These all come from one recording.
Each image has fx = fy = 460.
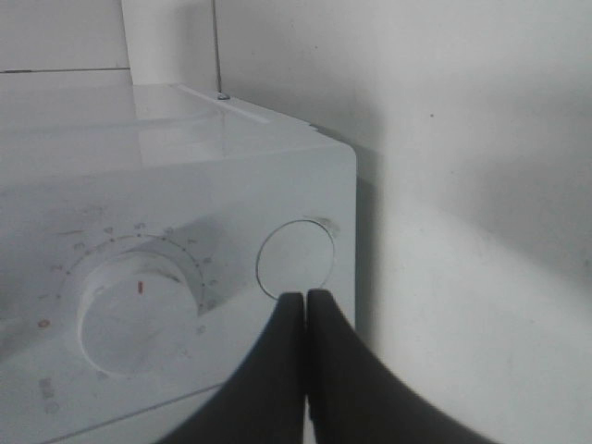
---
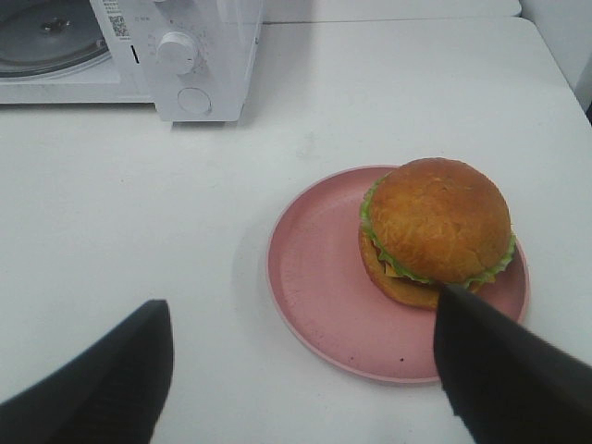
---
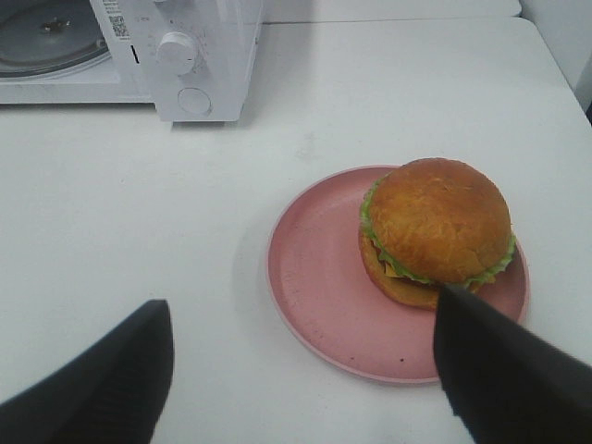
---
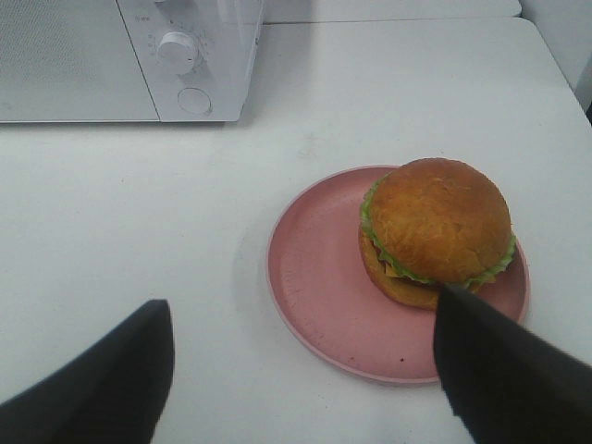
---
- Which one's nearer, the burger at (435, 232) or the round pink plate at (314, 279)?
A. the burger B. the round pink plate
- A
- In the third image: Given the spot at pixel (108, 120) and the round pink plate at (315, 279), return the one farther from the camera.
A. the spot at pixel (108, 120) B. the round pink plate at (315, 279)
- A
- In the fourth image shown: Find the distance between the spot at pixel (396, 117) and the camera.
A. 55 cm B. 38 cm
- A
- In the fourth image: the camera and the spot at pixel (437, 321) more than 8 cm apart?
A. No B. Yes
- B
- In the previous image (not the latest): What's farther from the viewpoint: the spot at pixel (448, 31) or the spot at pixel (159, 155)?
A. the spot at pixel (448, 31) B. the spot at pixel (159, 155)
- A
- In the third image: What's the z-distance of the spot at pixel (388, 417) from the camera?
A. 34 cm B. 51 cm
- A
